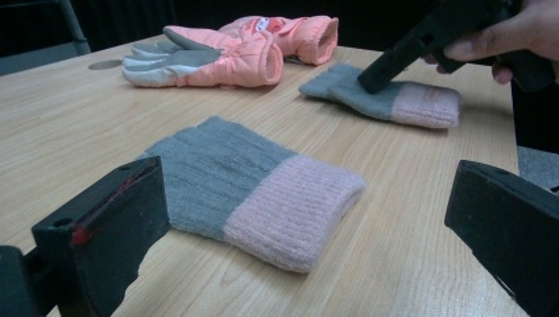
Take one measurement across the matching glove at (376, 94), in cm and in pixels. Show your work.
Physical span ≈ 15.2 cm
Edge pixels: (311, 79), (457, 114)
Apparent span = √((457 − 311)² + (114 − 79)²) = 150 px
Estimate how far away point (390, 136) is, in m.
0.249
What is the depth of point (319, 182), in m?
0.172
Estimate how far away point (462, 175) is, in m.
0.086
